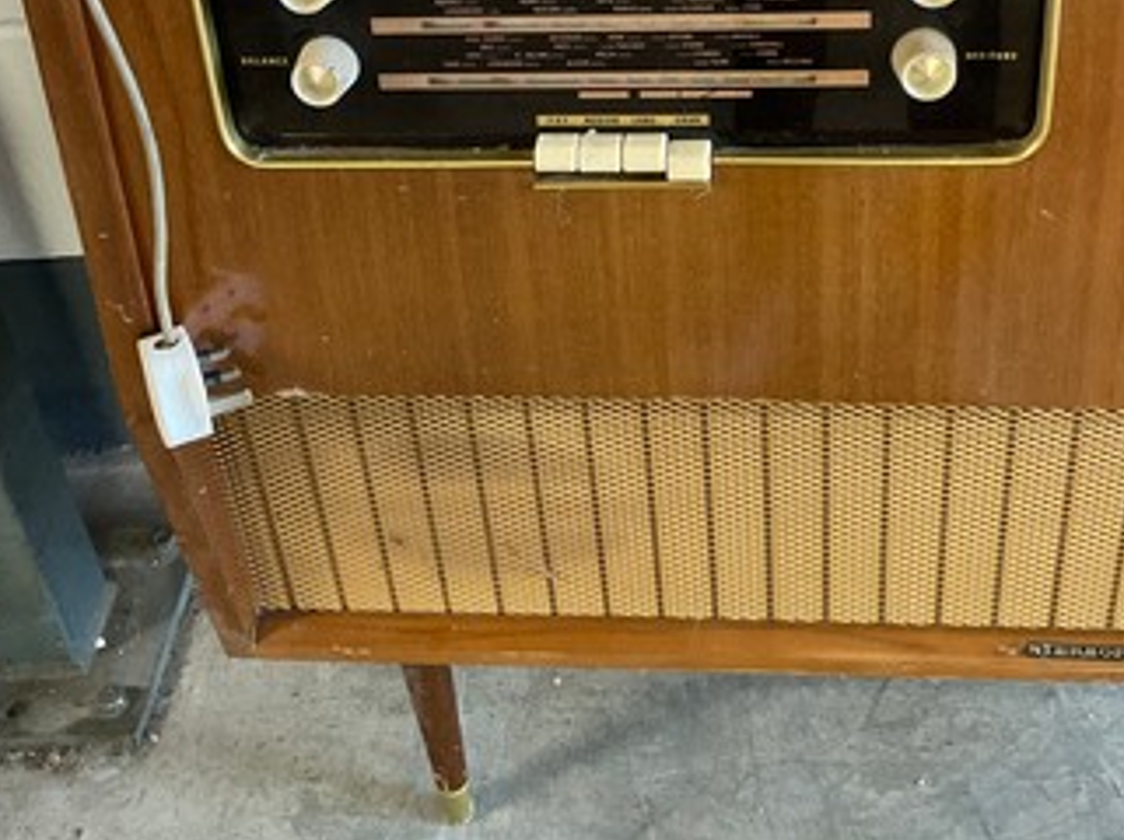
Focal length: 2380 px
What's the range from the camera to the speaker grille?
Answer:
48.6 inches
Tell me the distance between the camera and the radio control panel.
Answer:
41.4 inches
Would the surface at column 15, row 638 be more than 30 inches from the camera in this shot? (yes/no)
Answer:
Yes
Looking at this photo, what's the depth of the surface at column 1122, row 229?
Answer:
42.4 inches
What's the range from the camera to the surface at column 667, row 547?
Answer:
49.4 inches
